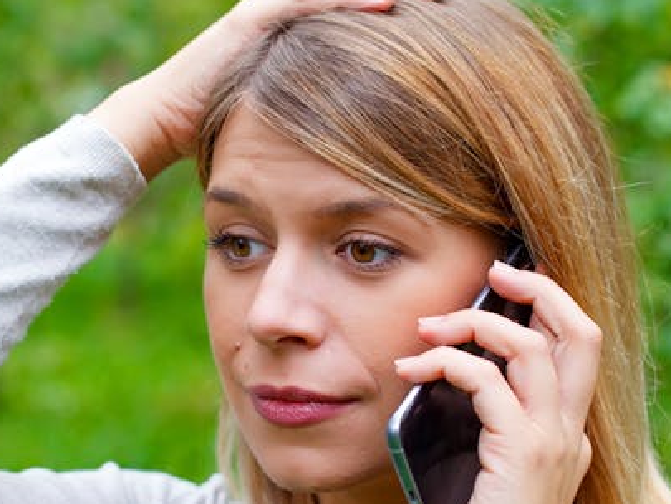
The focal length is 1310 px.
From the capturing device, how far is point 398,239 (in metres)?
1.54

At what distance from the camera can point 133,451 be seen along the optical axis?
910cm

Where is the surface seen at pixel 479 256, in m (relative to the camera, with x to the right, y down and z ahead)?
(0.17, 0.01, 1.61)

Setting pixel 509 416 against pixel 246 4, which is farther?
pixel 246 4

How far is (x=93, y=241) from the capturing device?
1.73 meters

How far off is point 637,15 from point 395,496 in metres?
2.07

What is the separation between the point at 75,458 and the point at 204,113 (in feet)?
24.9

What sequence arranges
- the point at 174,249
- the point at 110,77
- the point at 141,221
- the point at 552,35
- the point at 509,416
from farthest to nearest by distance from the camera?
the point at 141,221
the point at 174,249
the point at 110,77
the point at 552,35
the point at 509,416

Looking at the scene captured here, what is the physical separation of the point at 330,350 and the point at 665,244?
217 centimetres

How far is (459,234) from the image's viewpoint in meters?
1.59

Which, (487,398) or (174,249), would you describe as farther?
(174,249)

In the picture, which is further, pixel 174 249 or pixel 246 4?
pixel 174 249

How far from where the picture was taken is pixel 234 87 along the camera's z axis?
1.67 m

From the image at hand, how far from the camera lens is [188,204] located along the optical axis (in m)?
5.97

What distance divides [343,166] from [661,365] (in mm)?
2477

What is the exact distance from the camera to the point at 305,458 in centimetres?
155

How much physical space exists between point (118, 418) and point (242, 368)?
29.9ft

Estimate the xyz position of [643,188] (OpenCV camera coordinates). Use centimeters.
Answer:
(83, -17, 364)

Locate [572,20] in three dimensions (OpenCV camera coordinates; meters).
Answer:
(0.63, -0.61, 3.58)

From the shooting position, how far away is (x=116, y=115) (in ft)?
5.76

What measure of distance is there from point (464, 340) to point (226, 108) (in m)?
0.43

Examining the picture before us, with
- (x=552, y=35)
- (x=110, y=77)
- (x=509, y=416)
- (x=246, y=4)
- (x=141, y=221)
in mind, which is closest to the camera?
(x=509, y=416)

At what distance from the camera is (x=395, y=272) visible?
1.54 meters
